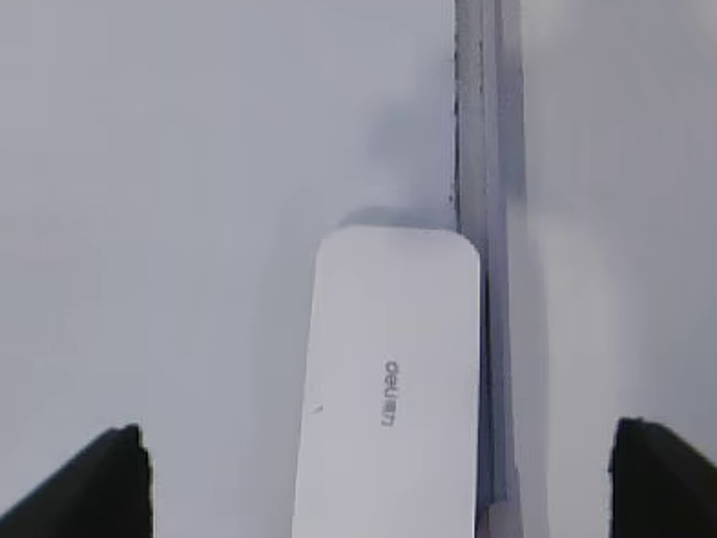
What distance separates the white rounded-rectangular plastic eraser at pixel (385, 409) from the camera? Depth: 0.31 meters.
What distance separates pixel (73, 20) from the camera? Depth: 0.41 meters.
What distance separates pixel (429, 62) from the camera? Depth: 0.39 meters.
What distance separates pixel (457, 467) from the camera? Depth: 0.30 meters.
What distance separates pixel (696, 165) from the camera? Depth: 0.38 meters.
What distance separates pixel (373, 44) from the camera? Depth: 0.40 meters.
